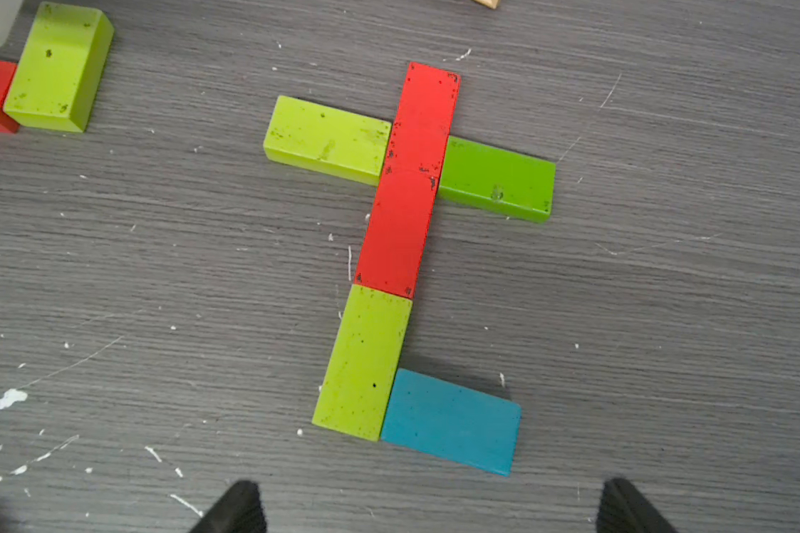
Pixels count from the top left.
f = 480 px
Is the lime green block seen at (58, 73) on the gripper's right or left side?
left
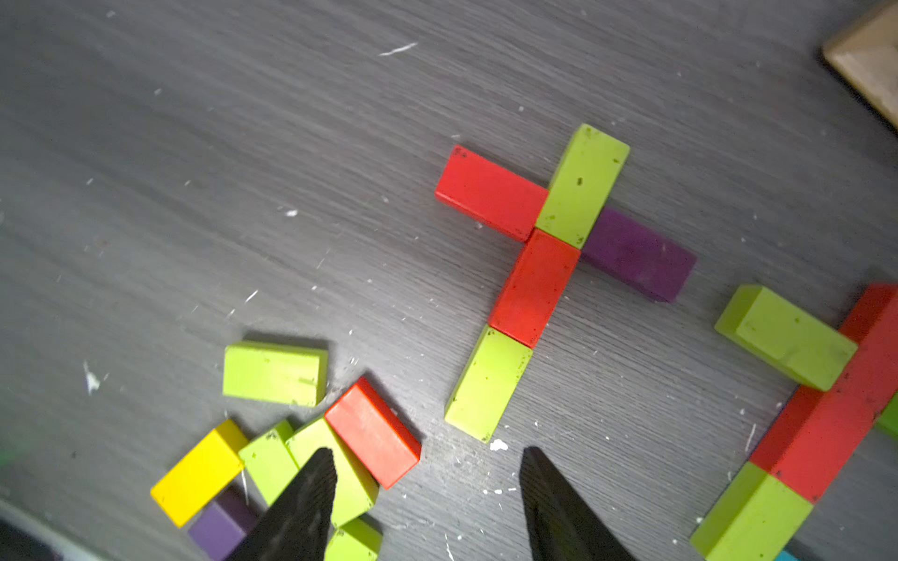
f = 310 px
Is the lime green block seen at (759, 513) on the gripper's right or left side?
right
